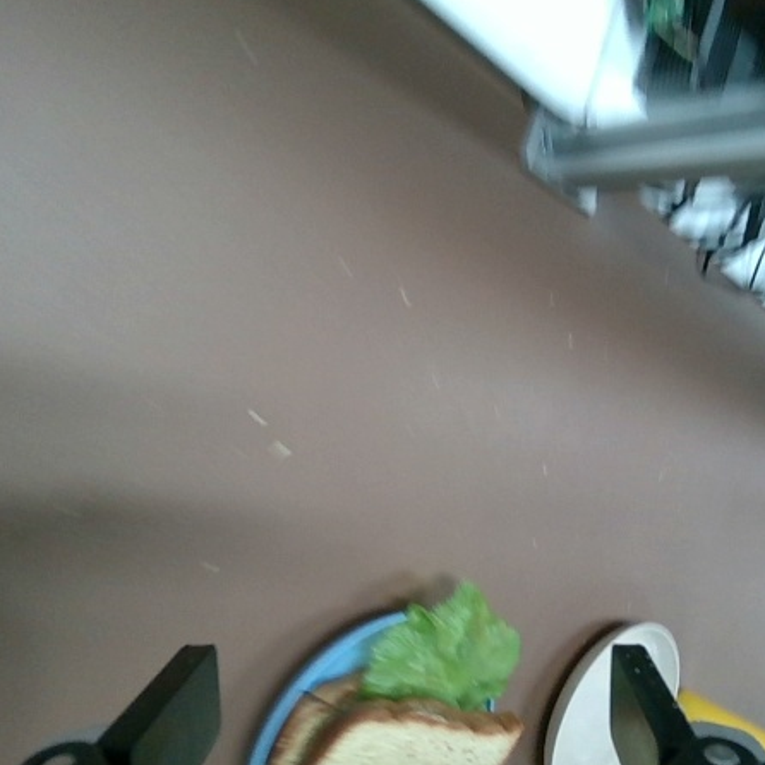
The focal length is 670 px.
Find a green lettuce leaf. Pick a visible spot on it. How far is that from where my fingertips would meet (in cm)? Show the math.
Where the fingertips would meet: pixel (416, 658), depth ≈ 16.4 cm
Green lettuce leaf: pixel (455, 656), depth ≈ 47.4 cm
Ahead = object depth − fingertip depth = 47.4 − 16.4 = 31.0 cm
Right of the fingertips ≈ 0.8 cm
Down from the fingertips ≈ 11.6 cm
Total distance = √(ahead² + right² + down²) = √(31.0² + 0.8² + 11.6²) = 33.1 cm
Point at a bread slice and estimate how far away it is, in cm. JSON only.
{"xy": [412, 755], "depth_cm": 44.0}
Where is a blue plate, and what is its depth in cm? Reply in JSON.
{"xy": [343, 656], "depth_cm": 43.6}
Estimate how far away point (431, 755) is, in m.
0.45
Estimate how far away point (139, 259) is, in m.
0.32
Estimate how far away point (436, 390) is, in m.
0.46
